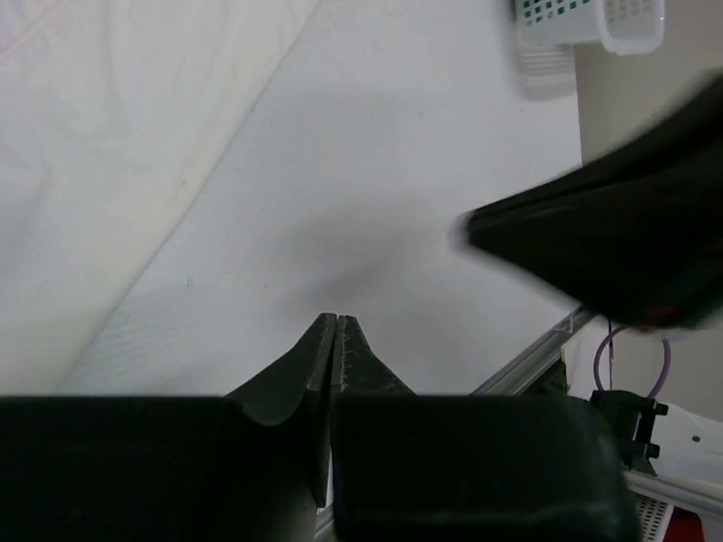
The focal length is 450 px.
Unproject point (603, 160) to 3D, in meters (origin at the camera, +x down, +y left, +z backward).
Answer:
(-0.050, -0.110, -0.193)

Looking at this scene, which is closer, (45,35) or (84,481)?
(84,481)

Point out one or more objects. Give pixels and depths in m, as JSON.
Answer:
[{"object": "white cloth", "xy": [113, 169], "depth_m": 0.232}]

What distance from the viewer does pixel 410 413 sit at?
0.041 metres

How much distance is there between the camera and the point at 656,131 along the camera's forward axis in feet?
0.612

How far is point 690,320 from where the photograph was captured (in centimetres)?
18.9

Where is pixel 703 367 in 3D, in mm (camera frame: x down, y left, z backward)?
(149, -565, -707)

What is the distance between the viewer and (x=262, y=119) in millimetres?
293

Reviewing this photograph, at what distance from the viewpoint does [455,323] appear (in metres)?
0.458

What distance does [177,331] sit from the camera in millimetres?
258

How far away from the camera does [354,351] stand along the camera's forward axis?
10.6 cm

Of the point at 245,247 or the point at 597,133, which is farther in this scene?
the point at 597,133

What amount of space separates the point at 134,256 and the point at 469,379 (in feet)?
1.198

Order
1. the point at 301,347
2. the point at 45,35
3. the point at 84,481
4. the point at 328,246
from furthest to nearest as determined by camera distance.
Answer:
1. the point at 328,246
2. the point at 45,35
3. the point at 301,347
4. the point at 84,481

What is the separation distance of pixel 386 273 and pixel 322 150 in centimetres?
11.7

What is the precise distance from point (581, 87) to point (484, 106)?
31.3cm

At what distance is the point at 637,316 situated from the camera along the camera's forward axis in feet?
0.644

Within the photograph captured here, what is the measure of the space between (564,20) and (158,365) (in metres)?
0.518
